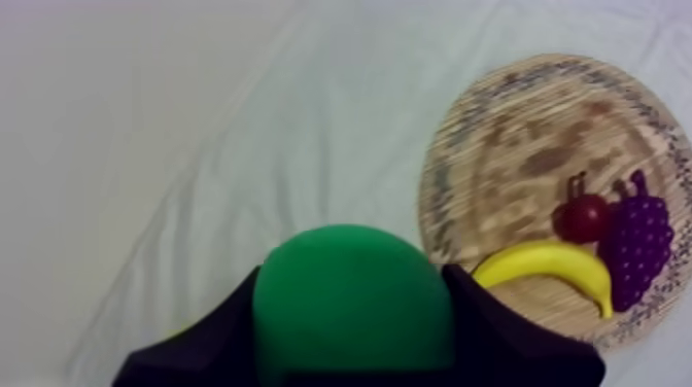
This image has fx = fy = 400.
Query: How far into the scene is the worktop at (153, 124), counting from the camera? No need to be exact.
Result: 0.42 metres.
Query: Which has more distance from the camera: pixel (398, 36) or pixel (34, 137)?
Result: Pixel (398, 36).
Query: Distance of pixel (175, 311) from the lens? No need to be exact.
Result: 0.49 metres.
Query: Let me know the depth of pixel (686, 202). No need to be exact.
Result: 0.31 metres.
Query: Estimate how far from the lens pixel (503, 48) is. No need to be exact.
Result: 0.41 metres.
